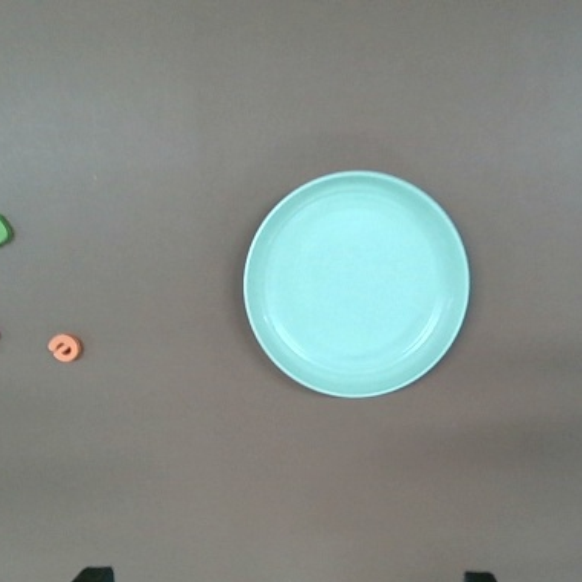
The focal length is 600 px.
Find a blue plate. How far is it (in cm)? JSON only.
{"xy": [357, 267], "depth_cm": 53.3}
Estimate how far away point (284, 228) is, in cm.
51.7
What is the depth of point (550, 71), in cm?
50.2
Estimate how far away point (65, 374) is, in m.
0.559
